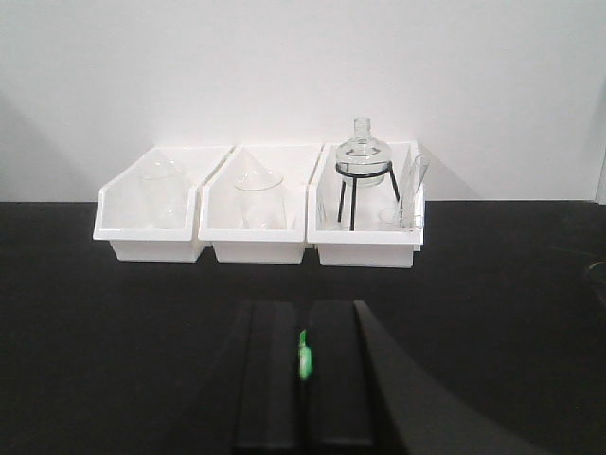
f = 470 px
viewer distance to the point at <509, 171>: 77.6 cm
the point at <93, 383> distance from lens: 51.1 cm
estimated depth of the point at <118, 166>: 89.0 cm
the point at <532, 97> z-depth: 71.6 cm
